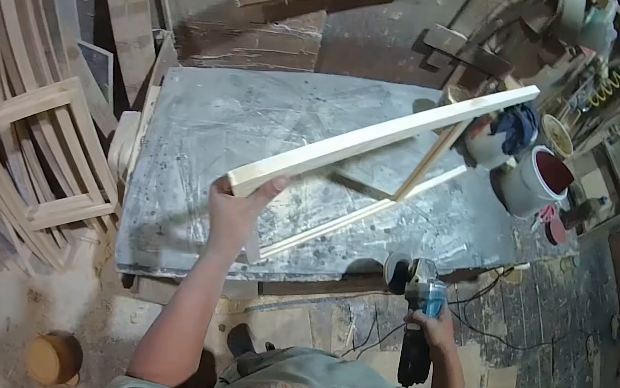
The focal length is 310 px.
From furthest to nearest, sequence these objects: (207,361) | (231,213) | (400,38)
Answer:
(207,361)
(400,38)
(231,213)

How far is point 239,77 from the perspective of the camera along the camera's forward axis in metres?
0.887

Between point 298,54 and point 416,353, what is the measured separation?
1033 mm

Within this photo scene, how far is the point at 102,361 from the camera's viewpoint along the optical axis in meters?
0.763

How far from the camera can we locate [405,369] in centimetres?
48.0

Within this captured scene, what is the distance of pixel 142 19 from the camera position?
2.530 ft

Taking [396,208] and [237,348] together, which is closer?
[396,208]

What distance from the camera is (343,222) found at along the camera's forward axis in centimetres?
73.9

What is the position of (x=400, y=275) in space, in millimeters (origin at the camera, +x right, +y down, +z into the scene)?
(183, 160, 580)

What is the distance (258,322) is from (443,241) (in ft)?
2.823

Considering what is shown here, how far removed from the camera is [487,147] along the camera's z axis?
82.1 centimetres

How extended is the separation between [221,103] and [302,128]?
0.798 feet

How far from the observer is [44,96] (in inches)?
19.65

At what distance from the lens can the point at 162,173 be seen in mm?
715

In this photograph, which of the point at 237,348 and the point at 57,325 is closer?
the point at 57,325

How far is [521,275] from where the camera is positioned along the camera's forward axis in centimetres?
149.7

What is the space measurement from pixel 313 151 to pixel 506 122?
68.5 cm

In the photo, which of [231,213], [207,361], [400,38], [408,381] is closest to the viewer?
[231,213]

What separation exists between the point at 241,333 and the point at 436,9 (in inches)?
59.27

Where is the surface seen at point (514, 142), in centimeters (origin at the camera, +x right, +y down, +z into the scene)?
(58.5, -14.9, 72.2)

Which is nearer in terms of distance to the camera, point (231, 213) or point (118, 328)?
point (231, 213)

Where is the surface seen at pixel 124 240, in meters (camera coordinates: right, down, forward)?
(-0.438, 0.109, 0.625)

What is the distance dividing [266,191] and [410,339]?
0.393 m
